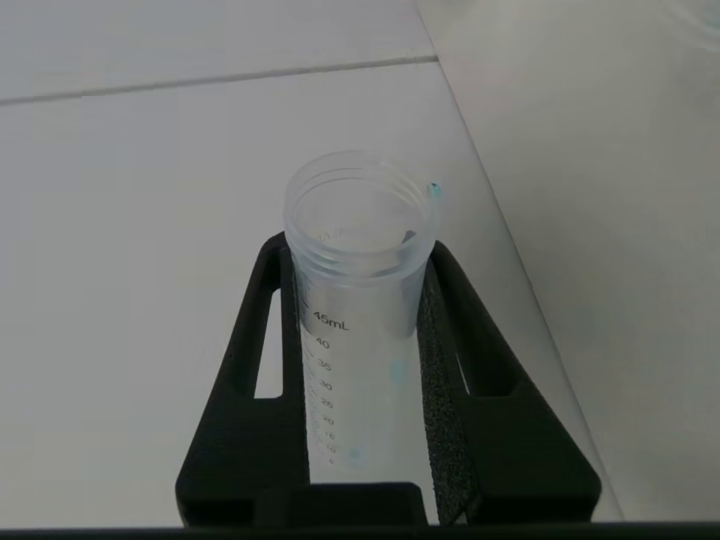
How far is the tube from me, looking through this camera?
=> 109 mm.
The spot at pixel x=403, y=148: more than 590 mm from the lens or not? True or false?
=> False.
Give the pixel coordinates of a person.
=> No person in this image.
